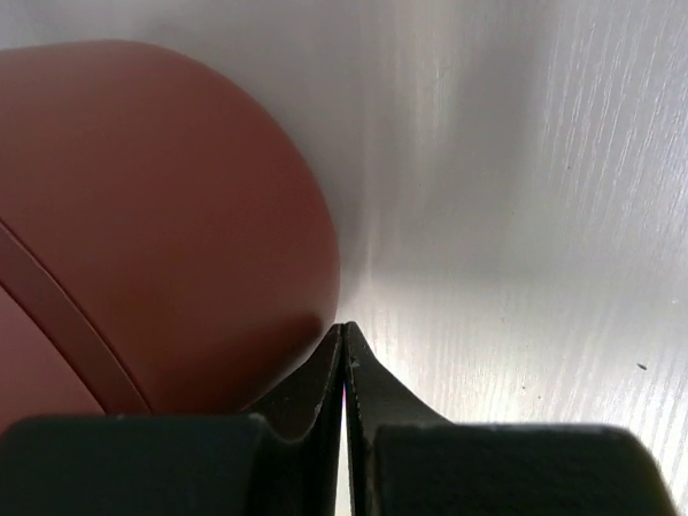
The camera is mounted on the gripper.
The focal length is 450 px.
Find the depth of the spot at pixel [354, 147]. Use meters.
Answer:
0.143 meters.
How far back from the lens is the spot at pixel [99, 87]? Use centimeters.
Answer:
10.0 centimeters.
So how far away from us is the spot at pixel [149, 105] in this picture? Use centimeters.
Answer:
10.5 centimeters.
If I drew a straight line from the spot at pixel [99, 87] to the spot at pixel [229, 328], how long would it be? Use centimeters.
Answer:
6.0 centimeters.
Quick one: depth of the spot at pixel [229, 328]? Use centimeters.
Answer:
9.8 centimeters.
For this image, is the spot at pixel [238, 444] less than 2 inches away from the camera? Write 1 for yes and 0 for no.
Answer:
1
